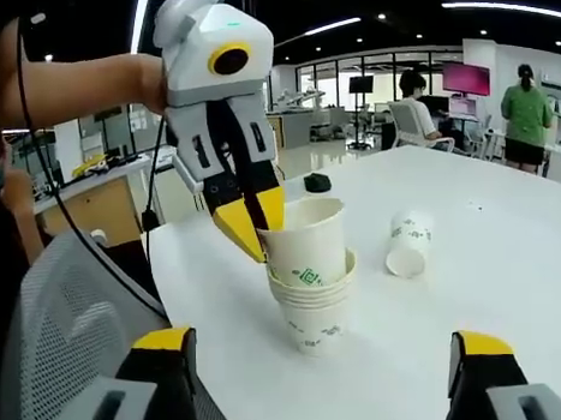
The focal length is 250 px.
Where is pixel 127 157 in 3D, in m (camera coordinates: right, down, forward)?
(-1.256, -0.413, 1.765)

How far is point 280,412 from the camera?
6.69 inches

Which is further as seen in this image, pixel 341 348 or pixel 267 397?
pixel 341 348

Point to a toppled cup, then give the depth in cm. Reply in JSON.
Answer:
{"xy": [407, 243], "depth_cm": 29.2}

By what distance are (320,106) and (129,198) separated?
4759 millimetres

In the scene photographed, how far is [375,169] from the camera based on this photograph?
0.779 meters

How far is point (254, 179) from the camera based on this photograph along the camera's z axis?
18.4 centimetres

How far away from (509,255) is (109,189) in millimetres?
1984

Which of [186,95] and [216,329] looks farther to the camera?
[216,329]

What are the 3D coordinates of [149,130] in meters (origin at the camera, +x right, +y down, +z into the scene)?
(-3.137, -1.832, 5.195)

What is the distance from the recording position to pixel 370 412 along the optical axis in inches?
6.08

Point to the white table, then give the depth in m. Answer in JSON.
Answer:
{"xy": [513, 264], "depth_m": 0.267}

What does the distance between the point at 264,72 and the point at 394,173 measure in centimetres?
66.9

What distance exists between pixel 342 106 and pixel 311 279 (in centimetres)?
571.6

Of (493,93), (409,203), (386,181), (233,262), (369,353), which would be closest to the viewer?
(369,353)

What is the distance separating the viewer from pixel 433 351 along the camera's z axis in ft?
0.636

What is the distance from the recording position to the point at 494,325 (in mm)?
191

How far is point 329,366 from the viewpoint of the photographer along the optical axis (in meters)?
0.209

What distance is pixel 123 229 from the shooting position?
1.607m
